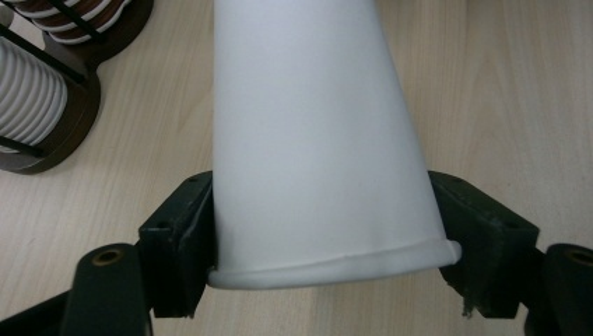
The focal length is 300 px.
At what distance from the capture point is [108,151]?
22.7cm

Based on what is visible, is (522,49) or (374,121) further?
(522,49)

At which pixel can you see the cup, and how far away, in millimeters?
[315,140], 71 millimeters

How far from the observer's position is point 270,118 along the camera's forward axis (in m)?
0.074

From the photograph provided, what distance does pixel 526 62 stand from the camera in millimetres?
175

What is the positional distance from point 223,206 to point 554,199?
165 mm

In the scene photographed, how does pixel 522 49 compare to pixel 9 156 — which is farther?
pixel 9 156

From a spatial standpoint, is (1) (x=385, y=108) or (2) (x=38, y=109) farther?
(2) (x=38, y=109)

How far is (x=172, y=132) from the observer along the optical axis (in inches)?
8.60

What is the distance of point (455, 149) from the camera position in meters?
0.170

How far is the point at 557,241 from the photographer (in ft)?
0.476

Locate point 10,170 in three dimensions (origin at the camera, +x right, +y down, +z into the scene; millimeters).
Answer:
(-219, 1, 231)

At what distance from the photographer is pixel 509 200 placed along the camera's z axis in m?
0.155

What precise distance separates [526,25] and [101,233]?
0.303m

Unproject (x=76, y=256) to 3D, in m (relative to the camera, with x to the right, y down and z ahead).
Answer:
(-0.150, 0.060, 0.205)

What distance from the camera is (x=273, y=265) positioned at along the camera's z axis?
0.067 m

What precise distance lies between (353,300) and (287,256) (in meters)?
0.109

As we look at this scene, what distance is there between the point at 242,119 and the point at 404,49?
15.9 centimetres
